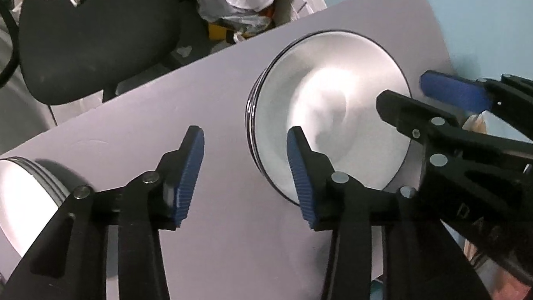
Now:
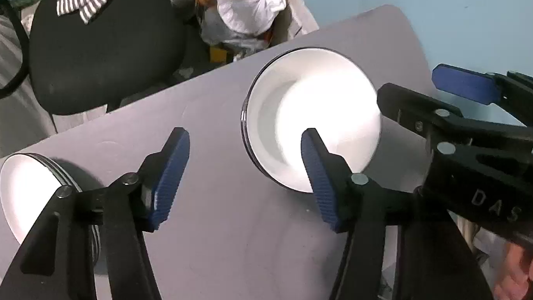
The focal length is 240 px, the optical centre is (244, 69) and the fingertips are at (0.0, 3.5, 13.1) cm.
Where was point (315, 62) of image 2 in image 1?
[335, 47]
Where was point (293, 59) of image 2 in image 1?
[311, 44]
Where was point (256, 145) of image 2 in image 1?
[262, 139]
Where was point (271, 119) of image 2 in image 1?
[283, 110]
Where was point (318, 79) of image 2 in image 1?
[340, 64]
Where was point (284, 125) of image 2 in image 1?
[297, 117]
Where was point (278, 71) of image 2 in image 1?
[291, 57]
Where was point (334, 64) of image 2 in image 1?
[360, 49]
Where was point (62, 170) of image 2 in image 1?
[48, 174]
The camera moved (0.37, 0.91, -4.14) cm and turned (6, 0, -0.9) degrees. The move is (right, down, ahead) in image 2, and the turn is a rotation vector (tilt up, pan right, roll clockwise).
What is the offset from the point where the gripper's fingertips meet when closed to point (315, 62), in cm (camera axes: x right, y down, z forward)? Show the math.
Same point in image 1: (335, 47)
Lens distortion: too large to triangulate
Estimated depth ≈ 19.6 cm
Right of the camera ≈ 6.0 cm
Down from the camera ≈ -0.5 cm
From the fingertips = (right, down, depth) − fingertips = (6.0, -0.5, 19.6) − (0.0, 3.5, 13.1) = (6.0, -4.0, 6.5) cm
Between the fingers? no
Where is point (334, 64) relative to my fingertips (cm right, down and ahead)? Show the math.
Same point in image 1: (360, 49)
Lens distortion: too large to triangulate
Estimated depth ≈ 19.0 cm
Right of the camera ≈ 7.6 cm
Down from the camera ≈ -0.4 cm
From the fingertips = (right, down, depth) − fingertips = (7.6, -0.4, 19.0) − (0.0, 3.5, 13.1) = (7.6, -3.9, 5.9) cm
Between the fingers? no
